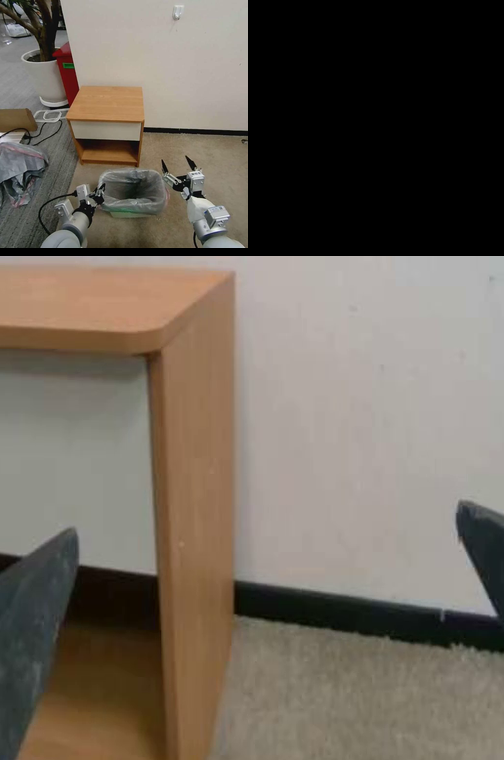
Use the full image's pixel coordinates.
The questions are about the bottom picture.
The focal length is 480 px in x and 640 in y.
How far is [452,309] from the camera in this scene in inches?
25.97

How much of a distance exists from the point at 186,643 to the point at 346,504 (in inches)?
15.06

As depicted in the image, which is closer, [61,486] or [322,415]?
[61,486]

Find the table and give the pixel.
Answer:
(8, 306)

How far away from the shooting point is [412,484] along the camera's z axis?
75.5cm

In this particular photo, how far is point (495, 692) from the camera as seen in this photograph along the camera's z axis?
2.564 ft

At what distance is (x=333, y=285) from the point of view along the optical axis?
2.178ft

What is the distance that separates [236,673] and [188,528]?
36.7 centimetres

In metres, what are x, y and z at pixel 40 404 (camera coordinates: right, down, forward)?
(-0.175, -0.065, 0.388)

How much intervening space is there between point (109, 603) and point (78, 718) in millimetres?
181

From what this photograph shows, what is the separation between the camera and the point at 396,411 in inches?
28.27

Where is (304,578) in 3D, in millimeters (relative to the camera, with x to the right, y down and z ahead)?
(91, 92, 841)

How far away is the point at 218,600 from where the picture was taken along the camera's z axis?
0.663 m

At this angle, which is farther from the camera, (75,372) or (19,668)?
(75,372)

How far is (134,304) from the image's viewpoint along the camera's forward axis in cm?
42.9

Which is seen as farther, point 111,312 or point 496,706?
point 496,706

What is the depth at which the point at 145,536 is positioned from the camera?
419 mm

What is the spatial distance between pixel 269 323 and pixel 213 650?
1.168 ft
